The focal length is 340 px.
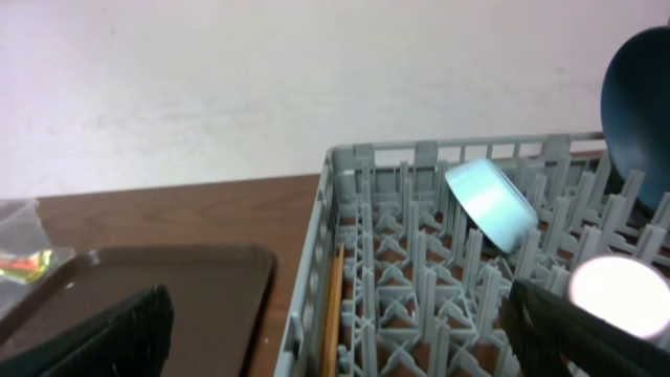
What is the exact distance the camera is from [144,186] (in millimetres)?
671

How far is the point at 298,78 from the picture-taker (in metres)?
0.57

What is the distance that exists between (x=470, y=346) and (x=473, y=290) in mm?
66

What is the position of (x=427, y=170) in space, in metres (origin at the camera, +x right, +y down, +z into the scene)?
(0.148, -0.026, 0.527)

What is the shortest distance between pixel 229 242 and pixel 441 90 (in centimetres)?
42.7

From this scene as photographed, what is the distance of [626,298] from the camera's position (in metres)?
0.25

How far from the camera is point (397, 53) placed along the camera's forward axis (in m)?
0.56

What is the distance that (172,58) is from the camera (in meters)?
0.56

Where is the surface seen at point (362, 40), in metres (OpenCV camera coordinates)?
(0.050, -0.236, 0.545)

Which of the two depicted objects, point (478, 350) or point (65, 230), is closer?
point (478, 350)

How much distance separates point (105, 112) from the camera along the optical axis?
0.60 metres

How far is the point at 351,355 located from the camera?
0.31 metres

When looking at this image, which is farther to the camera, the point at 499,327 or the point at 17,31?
the point at 17,31

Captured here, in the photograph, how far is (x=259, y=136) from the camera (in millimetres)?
619

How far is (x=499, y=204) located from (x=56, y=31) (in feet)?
2.30

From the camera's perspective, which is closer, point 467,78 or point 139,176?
point 467,78

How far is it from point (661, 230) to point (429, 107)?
35.8 centimetres

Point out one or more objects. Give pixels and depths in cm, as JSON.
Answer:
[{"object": "rack", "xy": [345, 169], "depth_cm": 53.3}, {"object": "dark-blue bowl", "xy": [641, 105], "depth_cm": 41.0}, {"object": "cup", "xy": [612, 288], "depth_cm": 25.2}, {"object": "light-blue bowl", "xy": [491, 202], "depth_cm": 35.6}]
